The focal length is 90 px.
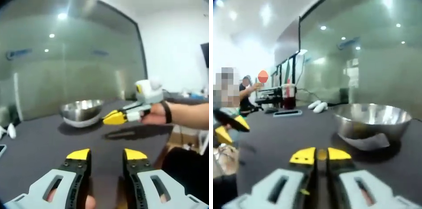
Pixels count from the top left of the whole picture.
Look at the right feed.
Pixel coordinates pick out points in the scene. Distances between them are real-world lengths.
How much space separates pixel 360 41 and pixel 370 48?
10.0 centimetres

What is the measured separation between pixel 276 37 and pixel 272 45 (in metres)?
0.438

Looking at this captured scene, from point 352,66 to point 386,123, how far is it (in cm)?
57.3

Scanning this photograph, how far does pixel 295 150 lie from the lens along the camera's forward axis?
0.653ft

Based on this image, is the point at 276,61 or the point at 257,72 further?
the point at 257,72

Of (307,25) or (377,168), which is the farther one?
(307,25)

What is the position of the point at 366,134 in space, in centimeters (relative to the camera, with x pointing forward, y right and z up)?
(12.3, 7.5, -4.6)

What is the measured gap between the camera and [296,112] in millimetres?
540

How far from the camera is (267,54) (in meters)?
2.924

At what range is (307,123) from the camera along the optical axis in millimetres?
377

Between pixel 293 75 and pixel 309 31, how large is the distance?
0.753 meters

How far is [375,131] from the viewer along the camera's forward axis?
0.112 m

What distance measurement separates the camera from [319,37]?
88.6 centimetres

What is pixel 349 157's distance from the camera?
7.7cm

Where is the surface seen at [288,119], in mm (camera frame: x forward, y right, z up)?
(441, -140, -72)

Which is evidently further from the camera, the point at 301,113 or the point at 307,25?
the point at 307,25

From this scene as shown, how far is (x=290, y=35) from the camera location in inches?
25.86
